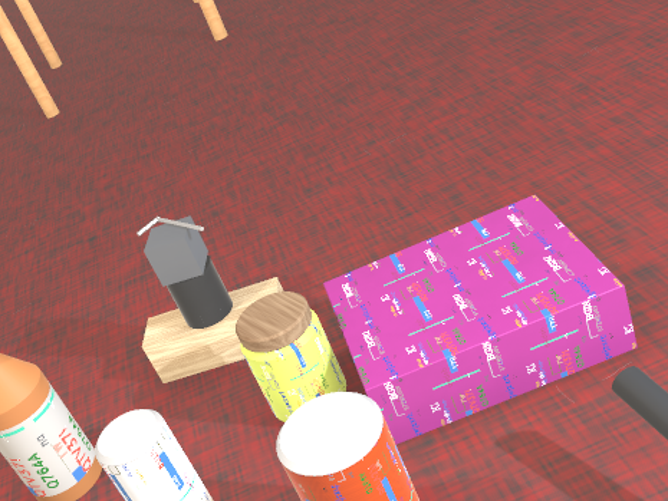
1. Is the cylinder at (201,297) or is the jar at (288,352) the farther one from the camera?
(A) the cylinder
(B) the jar
A
2. Verify: the can at (164,493) has smaller depth from the camera than the surface at (427,336).
(A) No
(B) Yes
B
3. The surface at (625,5) — depth?
(A) 124 cm
(B) 182 cm
(C) 85 cm
A
